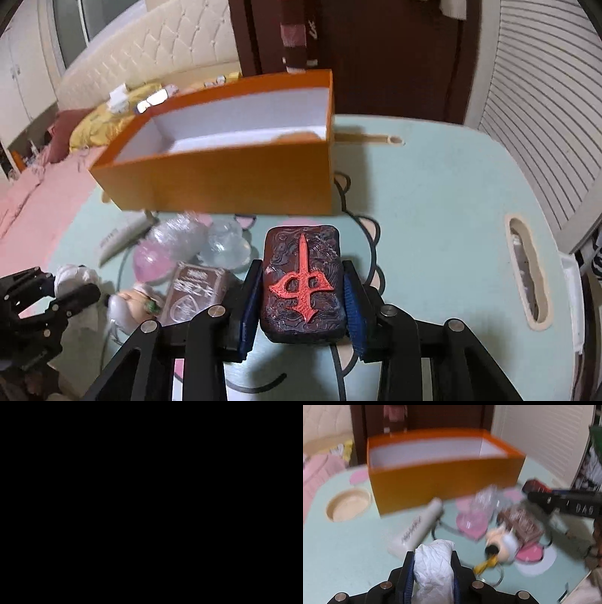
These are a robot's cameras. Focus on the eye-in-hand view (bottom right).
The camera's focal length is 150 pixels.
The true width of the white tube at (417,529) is 0.023 metres.
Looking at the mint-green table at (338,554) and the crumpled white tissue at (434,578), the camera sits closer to the crumpled white tissue.
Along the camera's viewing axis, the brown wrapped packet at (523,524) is 0.160 metres out.
